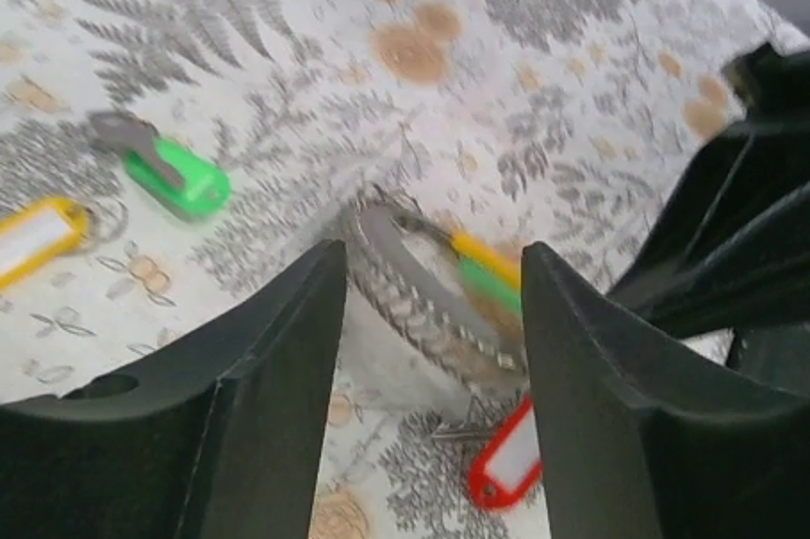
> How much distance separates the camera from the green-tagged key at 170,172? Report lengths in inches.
11.0in
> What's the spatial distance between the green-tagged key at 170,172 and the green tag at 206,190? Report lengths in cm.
1.6cm
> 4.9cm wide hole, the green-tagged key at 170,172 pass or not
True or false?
true
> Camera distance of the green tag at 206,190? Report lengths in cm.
28.0cm
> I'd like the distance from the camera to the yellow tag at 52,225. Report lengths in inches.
9.9in
